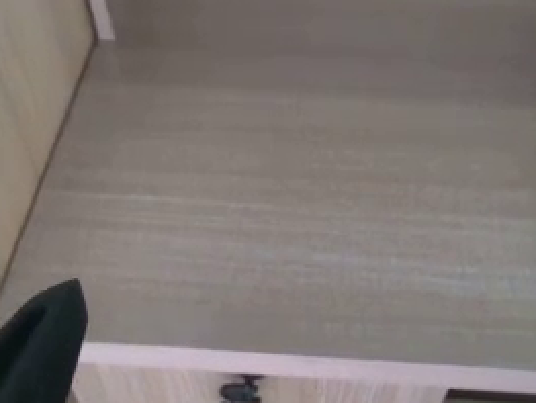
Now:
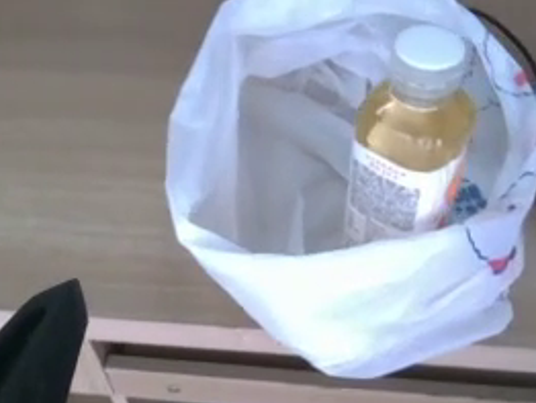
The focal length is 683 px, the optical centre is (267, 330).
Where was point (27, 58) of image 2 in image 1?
[314, 80]
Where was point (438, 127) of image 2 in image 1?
out of view
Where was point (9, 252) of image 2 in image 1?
[383, 297]
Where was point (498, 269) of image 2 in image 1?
out of view
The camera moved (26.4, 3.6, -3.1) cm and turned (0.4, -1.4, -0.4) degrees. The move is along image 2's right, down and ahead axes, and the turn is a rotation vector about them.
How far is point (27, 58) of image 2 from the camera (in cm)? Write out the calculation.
In image 1: (314, 80)
Lens distortion: small
Without the rotation = (314, 80) rotated by (-0.4, 1.4, 0.4) degrees = (332, 85)
Parallax in x = 332 − 27 = 305 px
Pixels from centre = 332 − 267 = 65 px
Depth = (focal length × move right − pixels from centre × move ahead) ÷ parallax = (683 × 26.4 − 65 × (-3.1)) ÷ 305 = (18031.2 − (-201.5)) ÷ 305 = 18232.7 ÷ 305 = 59.8 cm
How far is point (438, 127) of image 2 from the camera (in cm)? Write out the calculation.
In image 1: out of view, so can't triangulate
Depth ≈ 34.0 cm
